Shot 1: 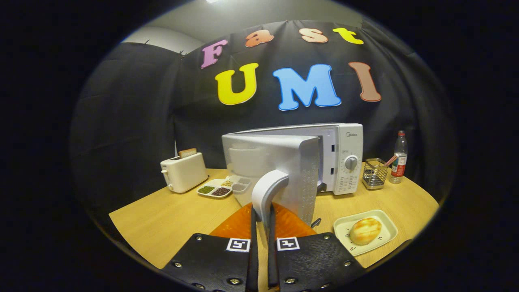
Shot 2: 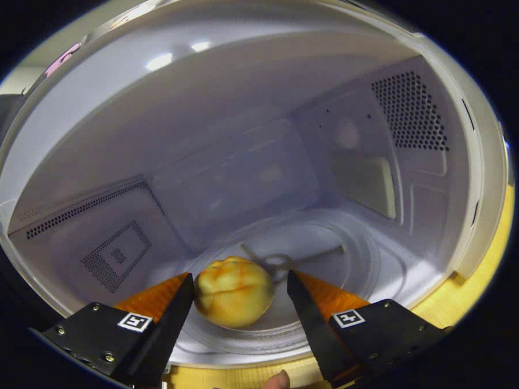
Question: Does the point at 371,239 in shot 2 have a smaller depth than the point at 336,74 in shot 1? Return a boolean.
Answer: True

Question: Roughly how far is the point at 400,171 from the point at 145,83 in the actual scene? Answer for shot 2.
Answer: About 18.1 centimetres.

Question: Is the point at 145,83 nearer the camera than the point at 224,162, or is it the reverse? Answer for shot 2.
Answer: The point at 145,83.

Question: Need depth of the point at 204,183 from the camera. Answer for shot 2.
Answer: About 30.9 centimetres.

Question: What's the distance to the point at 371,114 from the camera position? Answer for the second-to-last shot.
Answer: About 50.0 centimetres.

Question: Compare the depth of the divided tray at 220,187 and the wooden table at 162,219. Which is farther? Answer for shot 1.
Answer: The divided tray.

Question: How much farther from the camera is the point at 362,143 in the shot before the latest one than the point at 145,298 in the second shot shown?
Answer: 19.2 centimetres.

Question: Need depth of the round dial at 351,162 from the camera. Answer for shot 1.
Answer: About 29.2 centimetres.

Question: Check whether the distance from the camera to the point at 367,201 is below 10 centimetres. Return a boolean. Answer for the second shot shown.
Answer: False

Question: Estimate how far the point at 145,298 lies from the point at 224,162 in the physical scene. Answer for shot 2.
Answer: About 25.3 centimetres.

